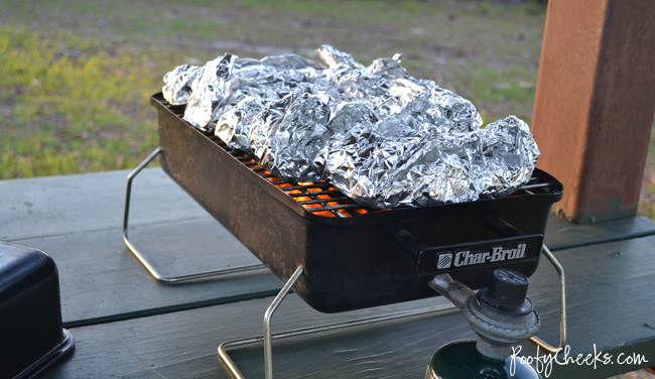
What's the span of the grill handle near (473, 250) along its longest direction (cm)? No need to be exact. Format: JSON
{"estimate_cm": 12}
So how far away from us is the grill handle near (473, 250) in this picture (cm)? No need to be exact. Format: JSON
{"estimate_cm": 84}
From where the camera stands, is the wire grill leg near (146, 261) or the grill grate closer? Format: JSON
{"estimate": "grill grate"}
